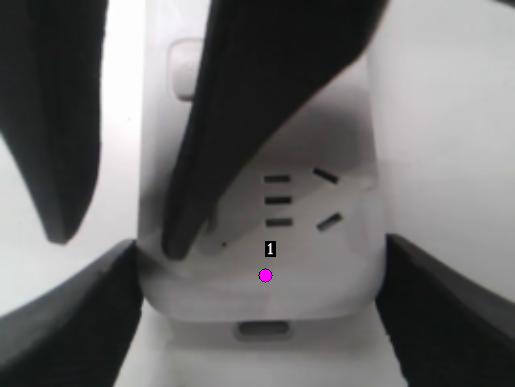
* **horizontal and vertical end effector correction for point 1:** right by 1 mm, then up by 8 mm
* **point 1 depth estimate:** 109 mm
